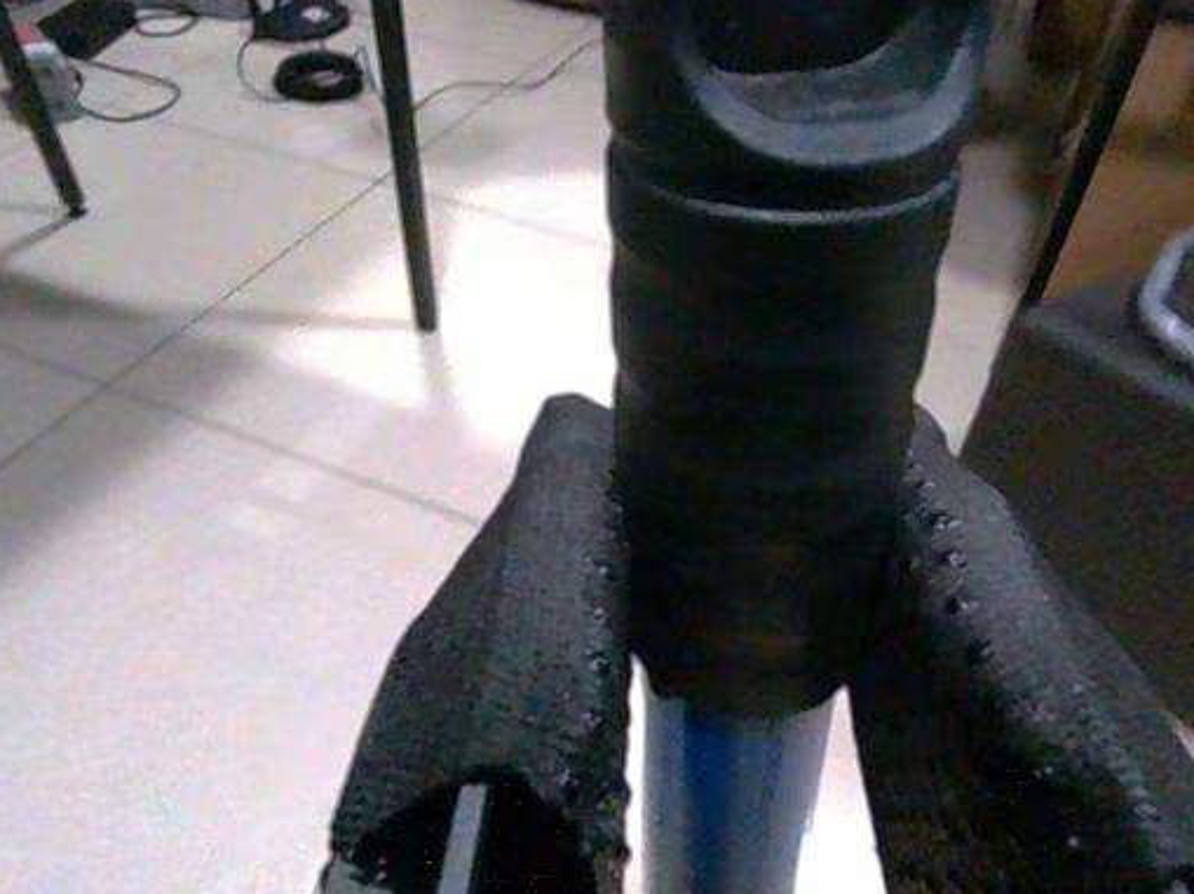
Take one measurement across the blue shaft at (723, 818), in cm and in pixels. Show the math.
True size ~ 1.8 cm
Endpoints: (648, 812), (805, 825)
Size in the image = sqrt((805 - 648)**2 + (825 - 812)**2) = 158 px
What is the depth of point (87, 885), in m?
0.667
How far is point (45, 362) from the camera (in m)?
1.058
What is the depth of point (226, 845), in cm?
69.4
